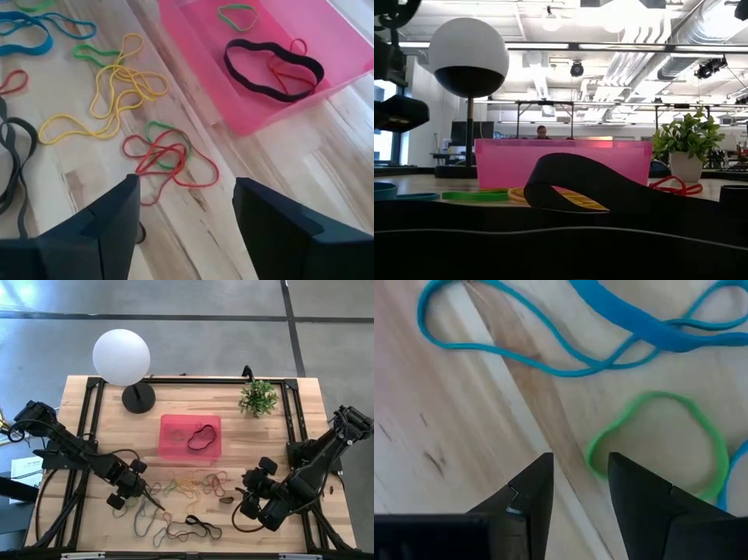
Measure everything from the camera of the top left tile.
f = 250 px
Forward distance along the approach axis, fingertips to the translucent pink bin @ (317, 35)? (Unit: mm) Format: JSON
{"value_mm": 298}
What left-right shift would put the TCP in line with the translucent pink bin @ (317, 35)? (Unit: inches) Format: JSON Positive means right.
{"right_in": 8.1}
